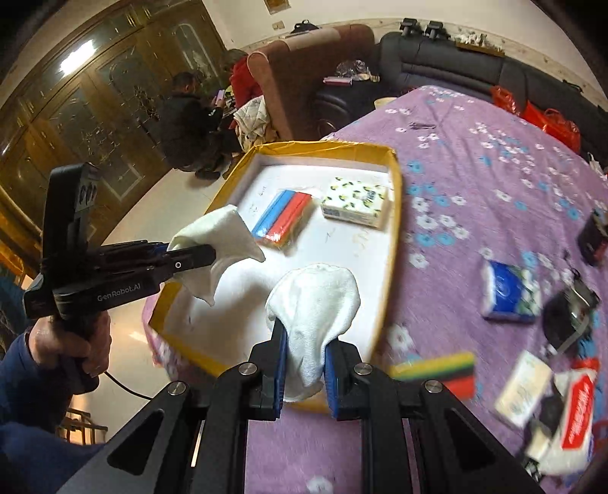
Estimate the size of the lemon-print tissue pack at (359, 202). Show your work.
True size ≈ 7.2 cm
Edges: (324, 195), (385, 207)
Apparent size = sqrt((385 - 324)^2 + (207 - 195)^2) = 62 px
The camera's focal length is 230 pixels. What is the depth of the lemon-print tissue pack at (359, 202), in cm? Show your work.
Depth = focal length * true size / apparent size = 230 * 7.2 / 62 = 26.7 cm
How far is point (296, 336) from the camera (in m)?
0.10
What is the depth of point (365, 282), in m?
0.23
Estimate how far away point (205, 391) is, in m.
0.07
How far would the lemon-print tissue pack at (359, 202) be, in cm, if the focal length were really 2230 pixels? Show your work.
Depth = focal length * true size / apparent size = 2230 * 7.2 / 62 = 259.0 cm
